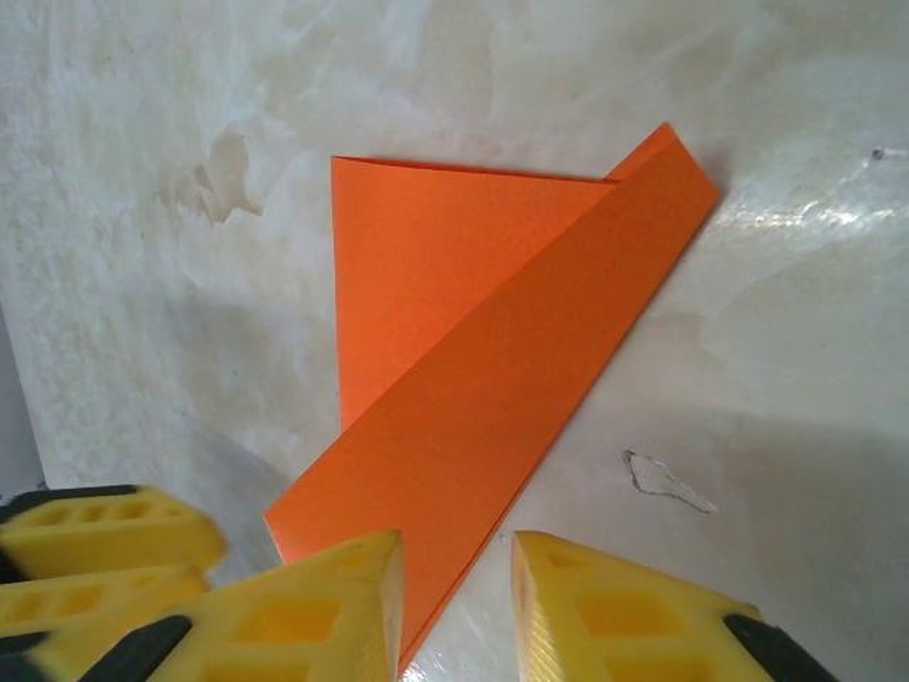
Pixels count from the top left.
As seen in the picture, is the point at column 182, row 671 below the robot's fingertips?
Yes.
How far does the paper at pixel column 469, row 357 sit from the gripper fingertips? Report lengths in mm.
Roughly 36 millimeters.
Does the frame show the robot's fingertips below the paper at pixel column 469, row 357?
Yes.
